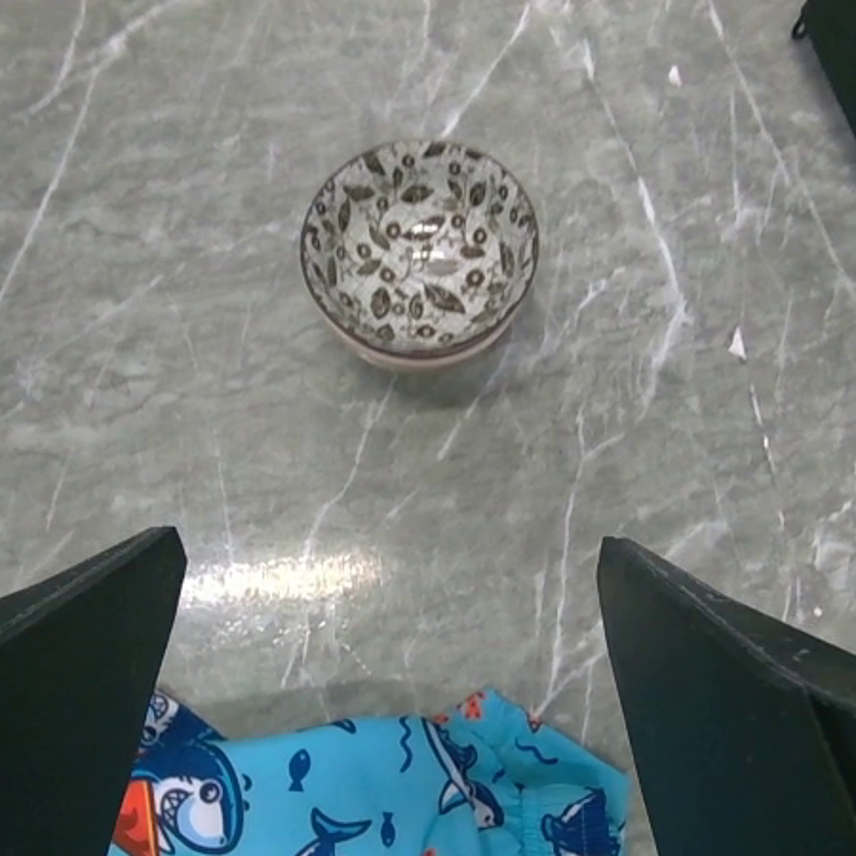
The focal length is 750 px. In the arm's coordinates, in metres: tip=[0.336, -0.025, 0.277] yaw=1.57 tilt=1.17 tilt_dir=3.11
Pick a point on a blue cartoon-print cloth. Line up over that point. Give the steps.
Blue cartoon-print cloth: pixel (461, 809)
Spot straight below the gripper: (376, 633)
Error right in the image ≈ 0.040 m
Error up in the image ≈ -0.079 m
Image right, in the arm's axes = (cos(yaw), sin(yaw)) = (cos(1.57), sin(1.57)) = (0.001, 1.000)
Image up, in the arm's axes = (-sin(yaw), cos(yaw)) = (-1.000, 0.001)
Move = error right × image right + error up × image up = 0.040 × (0.001, 1.000) + (-0.079) × (-1.000, 0.001) = (0.079, 0.040) m
New position = tip + move = (0.336, -0.025) + (0.079, 0.040) = (0.415, 0.015) m
Length of the move = √(0.079² + 0.040²) = 0.089 m
Lined up already (within 0.02 m)? 0.089 ≥ 0.02, so no
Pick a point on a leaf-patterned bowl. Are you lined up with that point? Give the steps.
Leaf-patterned bowl: pixel (417, 233)
Spot straight below the gripper: (376, 633)
Error right in the image ≈ 0.017 m
Error up in the image ≈ 0.214 m
Image right, in the arm's axes = (cos(yaw), sin(yaw)) = (cos(1.57), sin(1.57)) = (0.001, 1.000)
Image up, in the arm's axes = (-sin(yaw), cos(yaw)) = (-1.000, 0.001)
Move = error right × image right + error up × image up = 0.017 × (0.001, 1.000) + 0.214 × (-1.000, 0.001) = (-0.214, 0.017) m
New position = tip + move = (0.336, -0.025) + (-0.214, 0.017) = (0.122, -0.008) m
Length of the move = √((-0.214)² + 0.017²) = 0.215 m
Lined up (within 0.02 m)? 0.215 ≥ 0.02, so no
